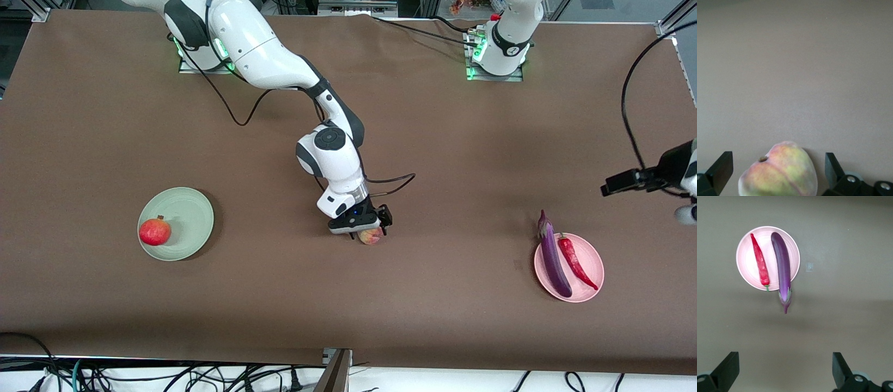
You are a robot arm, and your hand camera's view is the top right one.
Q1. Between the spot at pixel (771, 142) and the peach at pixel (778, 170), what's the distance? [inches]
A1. 3.2 in

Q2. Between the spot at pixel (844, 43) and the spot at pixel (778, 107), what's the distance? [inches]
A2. 5.4 in

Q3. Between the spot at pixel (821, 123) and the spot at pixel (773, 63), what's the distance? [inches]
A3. 4.8 in

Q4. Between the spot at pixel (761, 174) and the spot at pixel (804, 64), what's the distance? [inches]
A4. 6.6 in

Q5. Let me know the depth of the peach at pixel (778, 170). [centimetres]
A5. 13.4 cm

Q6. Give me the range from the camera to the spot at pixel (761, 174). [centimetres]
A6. 13.1 cm

